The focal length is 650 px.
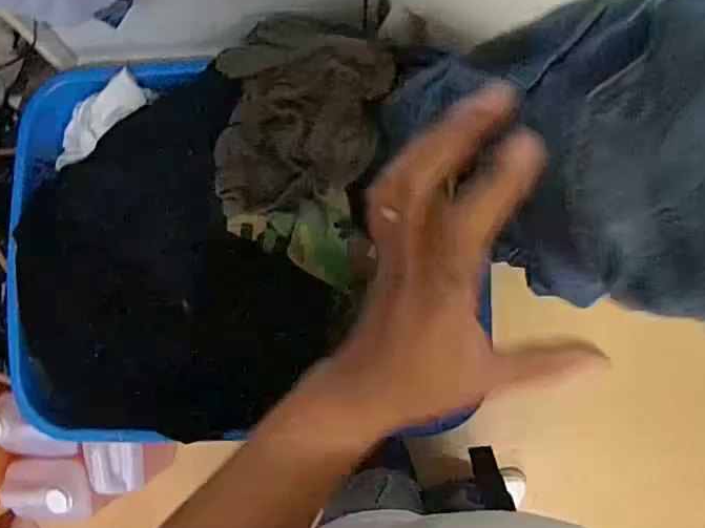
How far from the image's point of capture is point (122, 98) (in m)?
0.694

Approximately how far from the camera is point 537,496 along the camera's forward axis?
50.75 inches

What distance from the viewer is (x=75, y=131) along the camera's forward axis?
73.0 centimetres

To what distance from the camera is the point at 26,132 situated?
0.672 meters

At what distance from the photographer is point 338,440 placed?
1.043 ft

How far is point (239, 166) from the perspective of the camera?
0.610m
